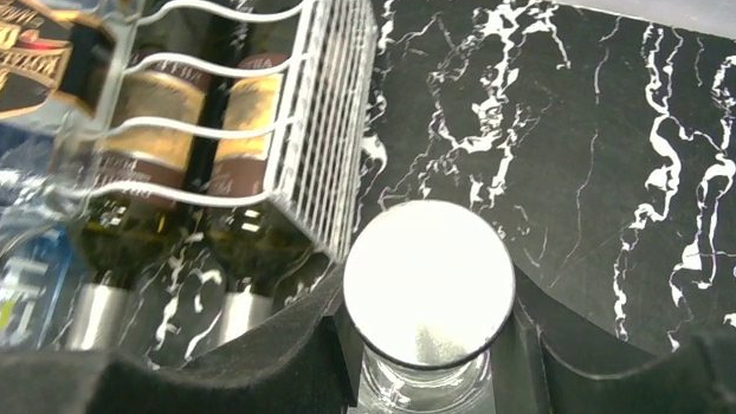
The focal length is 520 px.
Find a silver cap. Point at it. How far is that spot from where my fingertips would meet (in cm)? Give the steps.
Where the fingertips would meet: at (428, 264), depth ≈ 14.9 cm
Silver cap: at (428, 272), depth ≈ 10.1 cm
Forward = object depth - fingertip depth = 10.1 - 14.9 = -4.8 cm
Right of the fingertips ≈ 0.1 cm
Down from the fingertips ≈ -0.4 cm
Straight-line distance = √(forward² + right² + down²) = √((-4.8)² + 0.1² + (-0.4)²) = 4.8 cm
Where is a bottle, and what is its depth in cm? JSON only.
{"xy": [126, 234], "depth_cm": 31.7}
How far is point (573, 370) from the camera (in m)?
0.064
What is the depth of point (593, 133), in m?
0.396
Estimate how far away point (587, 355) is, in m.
0.074
